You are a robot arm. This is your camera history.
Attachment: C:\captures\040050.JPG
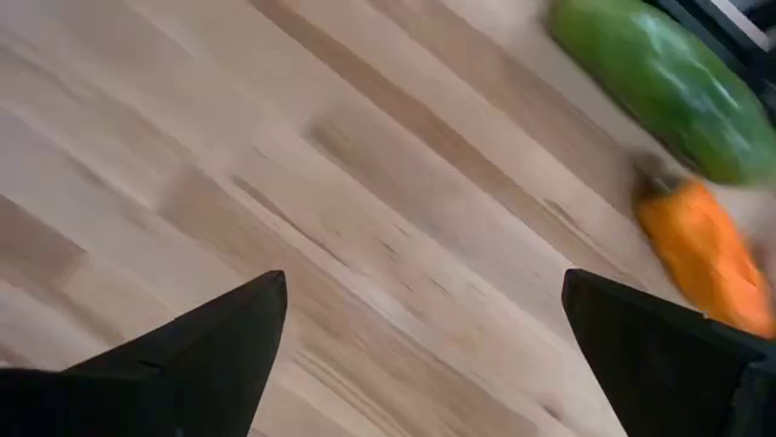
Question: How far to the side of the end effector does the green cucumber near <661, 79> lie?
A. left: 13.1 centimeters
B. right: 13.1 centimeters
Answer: B.

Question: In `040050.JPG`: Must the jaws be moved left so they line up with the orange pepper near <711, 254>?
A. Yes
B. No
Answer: B.

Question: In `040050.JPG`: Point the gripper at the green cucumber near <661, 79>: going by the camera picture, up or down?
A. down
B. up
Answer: B.

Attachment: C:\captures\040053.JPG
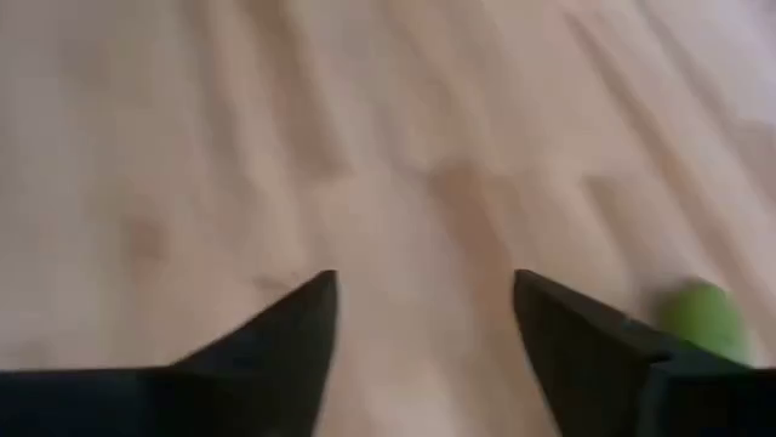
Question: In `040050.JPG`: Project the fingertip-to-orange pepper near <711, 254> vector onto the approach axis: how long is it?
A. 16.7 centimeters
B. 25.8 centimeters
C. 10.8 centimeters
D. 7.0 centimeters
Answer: C.

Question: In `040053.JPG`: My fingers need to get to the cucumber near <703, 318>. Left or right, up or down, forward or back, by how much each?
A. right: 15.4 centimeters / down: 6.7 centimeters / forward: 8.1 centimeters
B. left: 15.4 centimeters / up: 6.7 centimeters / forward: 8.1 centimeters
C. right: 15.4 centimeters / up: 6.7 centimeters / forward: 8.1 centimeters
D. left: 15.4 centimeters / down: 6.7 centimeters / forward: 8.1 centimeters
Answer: A.

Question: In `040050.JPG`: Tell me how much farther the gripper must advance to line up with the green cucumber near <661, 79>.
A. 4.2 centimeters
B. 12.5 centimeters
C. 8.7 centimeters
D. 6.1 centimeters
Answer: B.

